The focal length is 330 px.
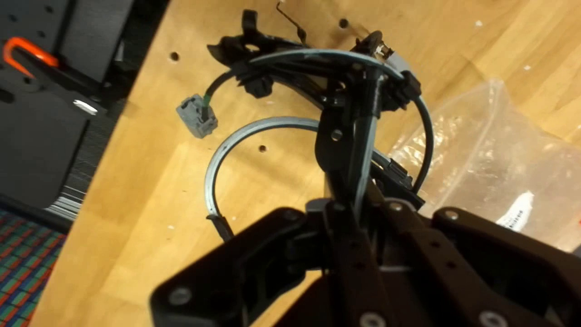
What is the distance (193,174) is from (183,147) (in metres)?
0.04

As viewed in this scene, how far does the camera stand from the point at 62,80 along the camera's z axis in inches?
13.08

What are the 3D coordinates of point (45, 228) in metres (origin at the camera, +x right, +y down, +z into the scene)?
(-0.847, 0.219, 1.143)

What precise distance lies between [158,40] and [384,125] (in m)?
0.26

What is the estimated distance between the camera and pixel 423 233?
10.4 cm

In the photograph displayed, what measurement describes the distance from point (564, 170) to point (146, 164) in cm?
51.4

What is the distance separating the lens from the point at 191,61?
35.0cm

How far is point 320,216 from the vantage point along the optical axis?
129 mm

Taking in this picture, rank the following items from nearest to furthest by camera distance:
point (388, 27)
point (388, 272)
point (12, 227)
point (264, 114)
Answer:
1. point (388, 272)
2. point (388, 27)
3. point (264, 114)
4. point (12, 227)

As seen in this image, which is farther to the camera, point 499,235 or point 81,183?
point 81,183

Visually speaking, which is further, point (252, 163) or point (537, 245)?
point (252, 163)

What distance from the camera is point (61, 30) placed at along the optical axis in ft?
1.08

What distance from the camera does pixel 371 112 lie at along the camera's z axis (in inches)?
6.05

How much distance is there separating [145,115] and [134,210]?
13.3cm

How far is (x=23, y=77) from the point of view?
13.62 inches

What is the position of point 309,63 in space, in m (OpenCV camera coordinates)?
(0.009, -0.053, 0.174)

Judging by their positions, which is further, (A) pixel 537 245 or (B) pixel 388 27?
(B) pixel 388 27

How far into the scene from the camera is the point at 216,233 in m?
0.45

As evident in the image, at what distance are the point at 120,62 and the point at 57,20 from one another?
0.207ft

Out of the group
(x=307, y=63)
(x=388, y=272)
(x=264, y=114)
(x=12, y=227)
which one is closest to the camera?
(x=388, y=272)

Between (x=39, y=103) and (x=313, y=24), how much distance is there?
30.6cm

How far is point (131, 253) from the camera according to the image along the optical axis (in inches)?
18.04

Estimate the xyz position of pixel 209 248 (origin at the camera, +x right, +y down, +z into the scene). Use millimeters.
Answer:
(-115, 115, 459)
